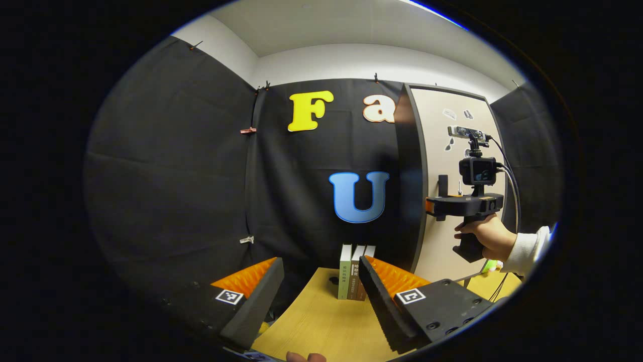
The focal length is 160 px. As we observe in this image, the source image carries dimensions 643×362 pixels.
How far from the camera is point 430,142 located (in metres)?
0.398

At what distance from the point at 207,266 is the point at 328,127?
1050 mm

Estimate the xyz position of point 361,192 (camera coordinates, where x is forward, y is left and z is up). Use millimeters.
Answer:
(874, -231, -62)

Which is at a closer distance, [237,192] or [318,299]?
[318,299]

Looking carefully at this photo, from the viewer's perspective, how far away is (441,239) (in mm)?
386

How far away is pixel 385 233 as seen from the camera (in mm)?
840

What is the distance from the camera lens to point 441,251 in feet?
1.260

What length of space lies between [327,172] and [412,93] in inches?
24.83

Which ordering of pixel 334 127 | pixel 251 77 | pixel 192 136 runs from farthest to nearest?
pixel 251 77
pixel 334 127
pixel 192 136

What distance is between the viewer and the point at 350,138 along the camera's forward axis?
88.8 centimetres

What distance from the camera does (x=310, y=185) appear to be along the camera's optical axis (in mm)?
897

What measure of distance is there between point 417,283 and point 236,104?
1075 mm

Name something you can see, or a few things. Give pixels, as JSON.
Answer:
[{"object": "wood-grain counter", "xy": [312, 322]}]

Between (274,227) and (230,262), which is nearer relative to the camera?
(230,262)

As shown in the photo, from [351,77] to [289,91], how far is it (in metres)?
0.462

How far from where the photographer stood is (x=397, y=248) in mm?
683

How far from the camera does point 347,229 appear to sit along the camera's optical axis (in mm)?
874

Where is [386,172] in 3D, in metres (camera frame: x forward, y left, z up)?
(0.857, -0.379, 0.070)
